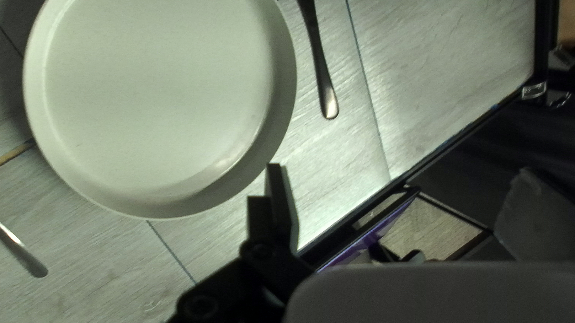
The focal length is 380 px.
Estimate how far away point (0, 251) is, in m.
0.35
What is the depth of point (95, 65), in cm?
32.7
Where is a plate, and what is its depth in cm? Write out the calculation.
Position in the image: (160, 65)
Endpoints: (25, 103), (293, 103)
Span in pixels = 293 - 25 = 268 px
Actual span ≈ 24.7 cm
Depth = focal length · actual span / span in pixels = 380 · 24.7 / 268 = 35.0 cm
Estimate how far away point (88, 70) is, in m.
0.33
